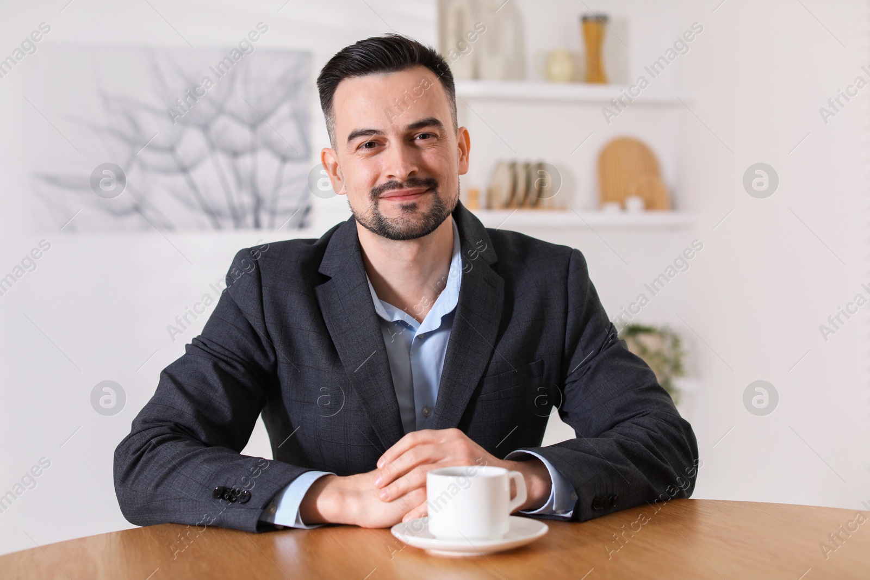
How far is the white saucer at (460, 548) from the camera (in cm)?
89.6
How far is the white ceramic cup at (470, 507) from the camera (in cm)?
90.5
